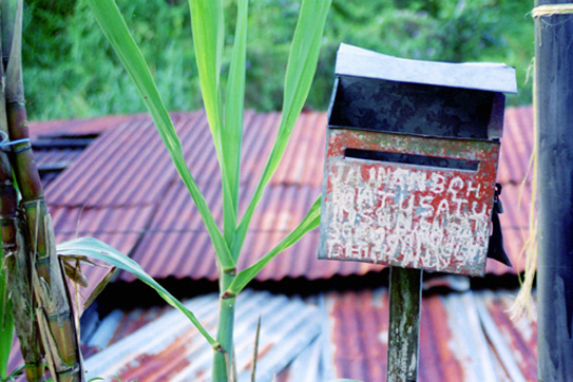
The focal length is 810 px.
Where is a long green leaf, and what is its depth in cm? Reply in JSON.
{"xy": [129, 267], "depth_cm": 118.1}
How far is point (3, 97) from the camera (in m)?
1.139
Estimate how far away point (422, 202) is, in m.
1.169
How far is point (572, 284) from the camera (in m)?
1.204
